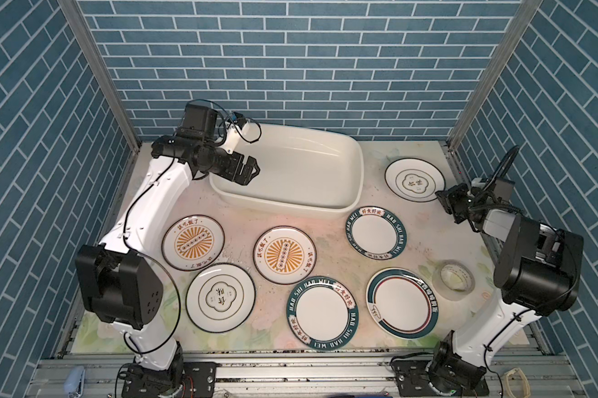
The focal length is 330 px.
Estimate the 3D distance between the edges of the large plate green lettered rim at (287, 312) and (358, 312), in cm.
18.0
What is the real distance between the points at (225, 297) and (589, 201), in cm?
87.1
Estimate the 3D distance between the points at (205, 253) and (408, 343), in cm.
57.3
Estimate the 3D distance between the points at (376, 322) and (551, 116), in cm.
66.9
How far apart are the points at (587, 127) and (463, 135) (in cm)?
50.0
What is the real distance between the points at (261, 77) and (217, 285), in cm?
63.5
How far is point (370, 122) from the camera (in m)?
1.21
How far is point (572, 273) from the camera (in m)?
0.50
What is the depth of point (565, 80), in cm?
78.4
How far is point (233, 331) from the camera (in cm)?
81.4
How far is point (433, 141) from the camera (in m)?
1.26
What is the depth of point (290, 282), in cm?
88.5
